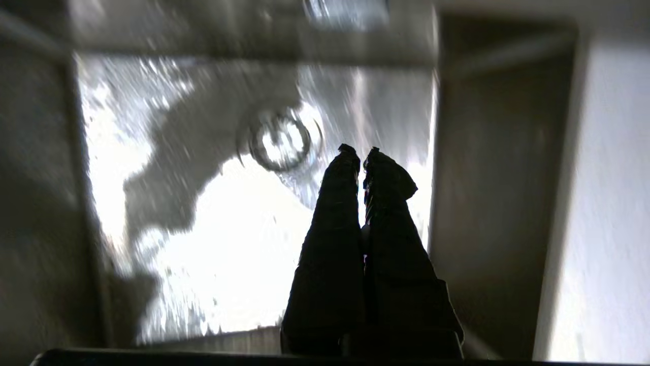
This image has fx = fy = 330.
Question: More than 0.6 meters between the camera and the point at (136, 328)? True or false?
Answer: false

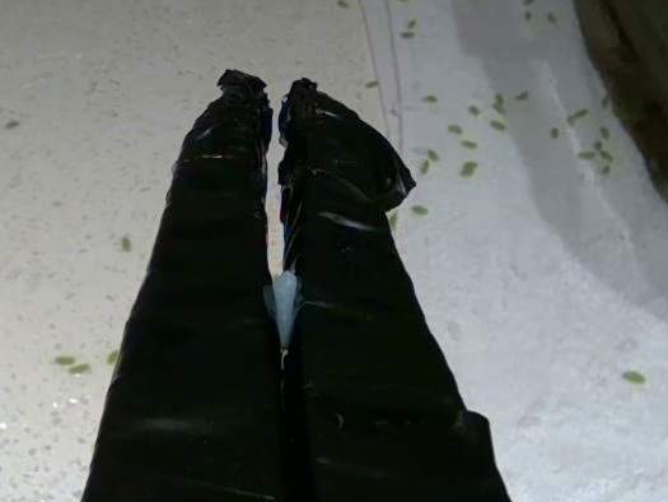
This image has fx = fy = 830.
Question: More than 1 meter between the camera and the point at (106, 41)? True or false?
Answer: false

